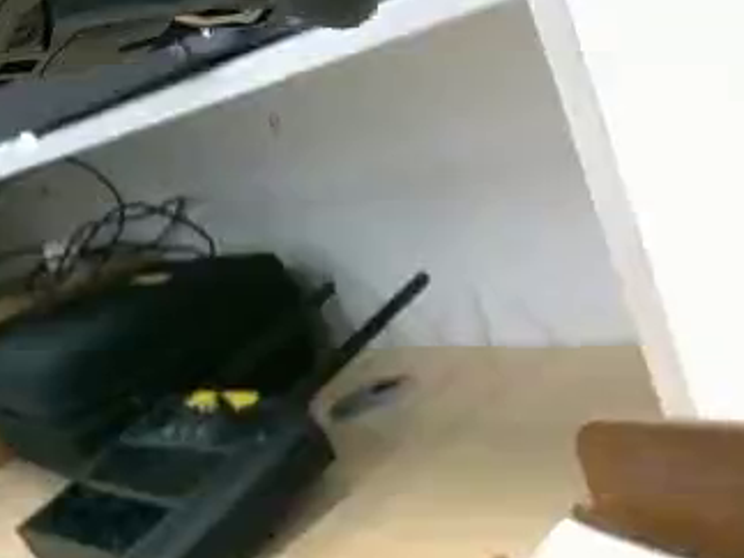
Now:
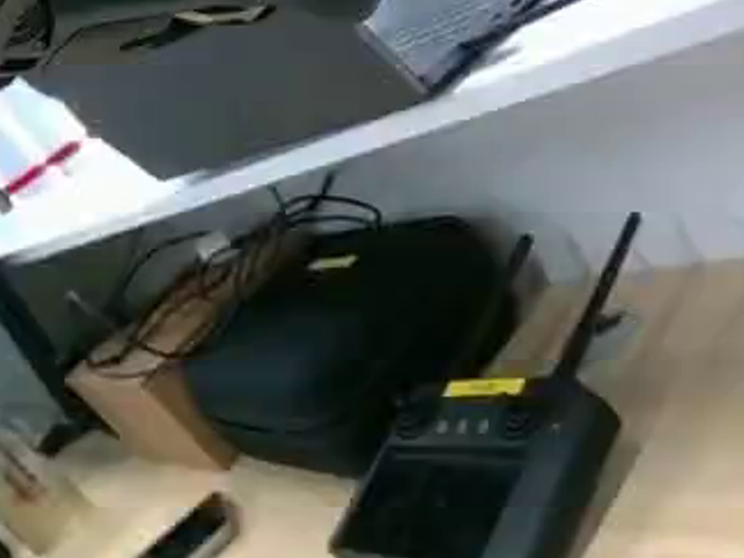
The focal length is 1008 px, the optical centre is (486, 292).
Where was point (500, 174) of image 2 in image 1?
[328, 220]
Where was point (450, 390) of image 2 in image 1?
[191, 400]
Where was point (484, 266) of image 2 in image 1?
[282, 303]
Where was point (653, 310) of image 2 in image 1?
[429, 378]
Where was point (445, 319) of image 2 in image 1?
[224, 343]
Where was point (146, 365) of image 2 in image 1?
out of view
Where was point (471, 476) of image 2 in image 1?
[170, 477]
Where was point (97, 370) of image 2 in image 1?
out of view
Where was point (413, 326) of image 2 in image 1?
[189, 339]
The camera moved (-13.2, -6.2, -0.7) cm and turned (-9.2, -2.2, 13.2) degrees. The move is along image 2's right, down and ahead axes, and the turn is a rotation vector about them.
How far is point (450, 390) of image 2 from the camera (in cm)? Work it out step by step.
Match in image 1: (191, 400)
Lens distortion: small
With the camera's turn undone = (191, 400) rotated by (9.2, 2.2, -13.2) degrees = (248, 298)
Shift in x = 248 - 450 = -202 px
Pixels from centre = 248 - 486 = -238 px
Depth = (focal length · move right - pixels from centre · move ahead) / shift = (1008 · (-13.2) - (-238) · (-0.7)) / (-202) = (-13305.6 - 166.6) / (-202) = -13472.2 / (-202) = 66.7 cm
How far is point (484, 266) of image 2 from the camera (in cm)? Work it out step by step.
Match in image 1: (282, 303)
Lens distortion: small
With the camera's turn undone = (282, 303) rotated by (9.2, 2.2, -13.2) degrees = (310, 184)
Shift in x = 310 - 484 = -174 px
Pixels from centre = 310 - 486 = -176 px
Depth = (focal length · move right - pixels from centre · move ahead) / shift = (1008 · (-13.2) - (-176) · (-0.7)) / (-174) = (-13305.6 - 123.2) / (-174) = -13428.8 / (-174) = 77.2 cm
